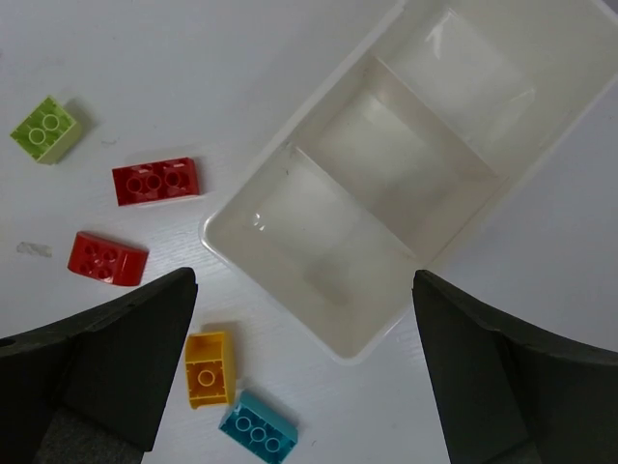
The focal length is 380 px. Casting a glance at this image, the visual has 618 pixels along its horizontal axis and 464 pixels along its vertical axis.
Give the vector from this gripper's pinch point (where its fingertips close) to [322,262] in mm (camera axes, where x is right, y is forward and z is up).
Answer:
(10, 191, -11)

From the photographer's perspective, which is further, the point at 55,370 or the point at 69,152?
the point at 69,152

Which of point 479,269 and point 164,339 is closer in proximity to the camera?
point 164,339

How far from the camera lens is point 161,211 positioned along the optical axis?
1.099 feet

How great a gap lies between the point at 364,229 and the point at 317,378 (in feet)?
0.470

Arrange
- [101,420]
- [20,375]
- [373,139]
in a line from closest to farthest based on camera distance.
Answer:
1. [20,375]
2. [101,420]
3. [373,139]

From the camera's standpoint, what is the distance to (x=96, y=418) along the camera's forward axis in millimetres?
85

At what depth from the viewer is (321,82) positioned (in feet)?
1.095

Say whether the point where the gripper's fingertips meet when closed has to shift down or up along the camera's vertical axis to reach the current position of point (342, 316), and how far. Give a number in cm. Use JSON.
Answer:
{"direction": "down", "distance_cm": 5.6}

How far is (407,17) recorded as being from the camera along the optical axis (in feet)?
1.098

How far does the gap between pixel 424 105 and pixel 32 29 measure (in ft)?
1.105

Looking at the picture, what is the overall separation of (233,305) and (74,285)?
142mm

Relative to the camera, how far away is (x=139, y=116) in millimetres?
330

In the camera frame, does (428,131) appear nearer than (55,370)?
No

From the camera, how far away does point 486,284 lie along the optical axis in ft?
1.145

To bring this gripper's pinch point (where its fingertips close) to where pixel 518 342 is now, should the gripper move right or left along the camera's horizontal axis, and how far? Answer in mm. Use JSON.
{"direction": "right", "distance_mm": 47}

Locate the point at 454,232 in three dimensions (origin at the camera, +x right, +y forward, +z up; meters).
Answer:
(0.098, 0.272, -0.002)

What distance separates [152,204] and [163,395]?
246 mm

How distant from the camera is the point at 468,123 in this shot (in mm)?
340

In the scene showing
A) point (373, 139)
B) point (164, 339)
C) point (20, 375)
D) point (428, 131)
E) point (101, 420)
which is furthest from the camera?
point (373, 139)

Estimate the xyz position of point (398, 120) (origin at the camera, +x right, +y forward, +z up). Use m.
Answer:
(0.072, 0.337, 0.097)

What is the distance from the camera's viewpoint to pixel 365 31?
33.3cm

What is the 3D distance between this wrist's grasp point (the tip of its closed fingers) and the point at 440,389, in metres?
0.063

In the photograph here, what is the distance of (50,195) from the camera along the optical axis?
0.331m

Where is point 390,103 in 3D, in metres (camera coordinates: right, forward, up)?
(0.063, 0.328, 0.109)

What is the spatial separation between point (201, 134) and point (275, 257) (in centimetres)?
12.6

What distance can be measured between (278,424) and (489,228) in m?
0.259
